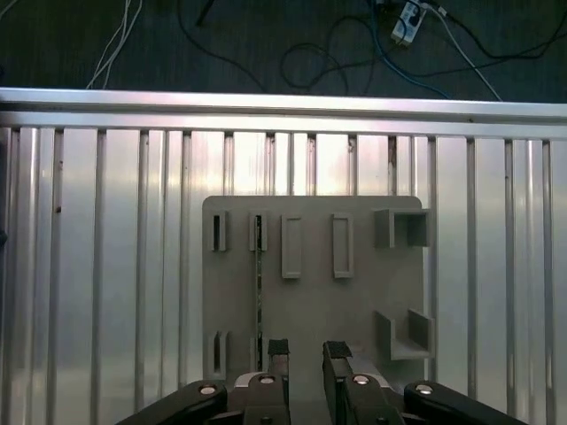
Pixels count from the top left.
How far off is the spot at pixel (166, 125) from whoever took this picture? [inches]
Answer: approx. 13.1 inches
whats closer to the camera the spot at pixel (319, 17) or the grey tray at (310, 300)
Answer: the grey tray at (310, 300)
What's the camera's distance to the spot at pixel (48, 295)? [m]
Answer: approx. 0.322 metres
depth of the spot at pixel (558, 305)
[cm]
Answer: approx. 34.4 centimetres
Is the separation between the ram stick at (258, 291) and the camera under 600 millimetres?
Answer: yep
